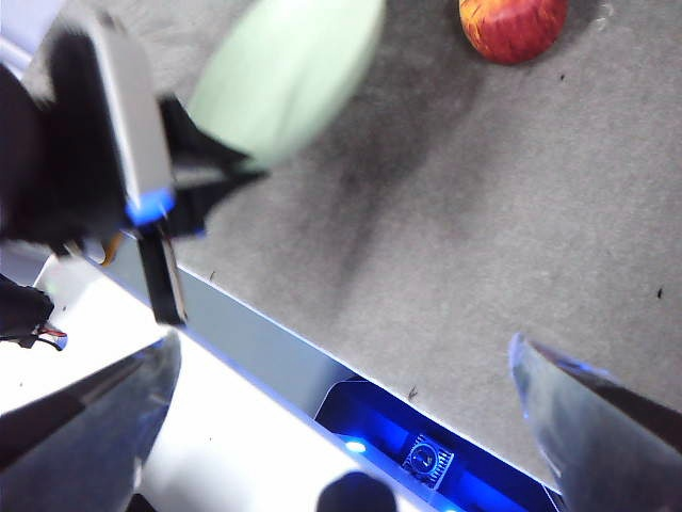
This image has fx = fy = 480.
Question: Need the vertical delta between the gripper's pointing axis and the apple @ (x=509, y=31) in gripper coordinates.
Answer: 9.4 cm up

Question: how far till the fingertips are even with the apple @ (x=509, y=31)
Answer: approx. 23.7 cm

Question: Should the end effector go left or right so it's aligned with the apple @ (x=509, y=31)?
Answer: right

